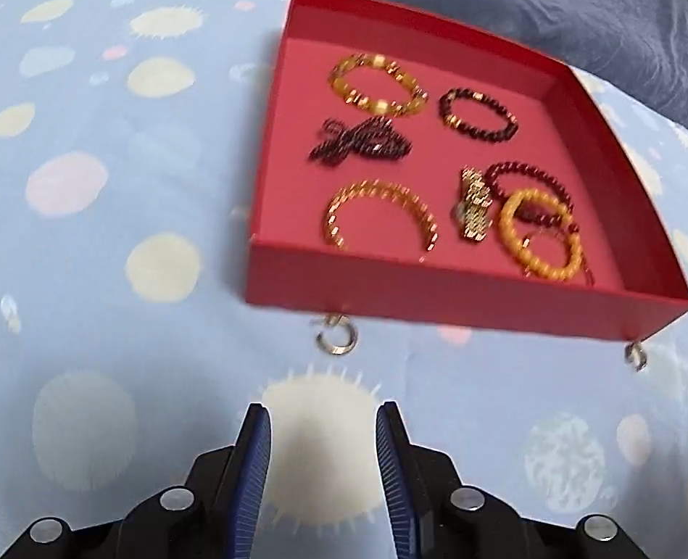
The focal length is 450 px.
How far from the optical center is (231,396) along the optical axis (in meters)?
0.167

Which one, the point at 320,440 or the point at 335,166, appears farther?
the point at 335,166

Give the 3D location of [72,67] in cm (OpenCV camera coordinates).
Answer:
(-19.3, -15.7, 25.2)

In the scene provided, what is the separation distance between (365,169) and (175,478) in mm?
189

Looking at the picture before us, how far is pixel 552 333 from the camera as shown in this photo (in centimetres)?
22.0

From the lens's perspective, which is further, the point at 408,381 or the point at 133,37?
the point at 133,37

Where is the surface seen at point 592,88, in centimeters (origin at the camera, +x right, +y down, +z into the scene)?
(29.3, -22.6, 43.0)

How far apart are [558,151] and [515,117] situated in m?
0.045

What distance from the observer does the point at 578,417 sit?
0.655ft

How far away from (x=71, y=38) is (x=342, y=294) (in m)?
0.310

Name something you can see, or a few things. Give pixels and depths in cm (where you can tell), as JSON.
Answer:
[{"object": "gold watch", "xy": [473, 205], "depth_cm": 24.6}, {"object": "gold open bangle", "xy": [379, 214]}, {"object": "blue cloth", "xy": [30, 278], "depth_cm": 16.9}, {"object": "red tray", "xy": [465, 295], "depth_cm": 18.3}]

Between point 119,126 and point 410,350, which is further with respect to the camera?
point 119,126

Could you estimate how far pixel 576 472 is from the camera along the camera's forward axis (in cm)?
18.3

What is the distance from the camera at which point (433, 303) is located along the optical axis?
188 millimetres

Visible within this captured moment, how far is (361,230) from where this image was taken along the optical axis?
0.741 feet

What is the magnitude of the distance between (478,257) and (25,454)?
236 mm

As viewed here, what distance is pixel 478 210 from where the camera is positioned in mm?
246

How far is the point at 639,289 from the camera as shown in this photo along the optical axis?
24.3 cm
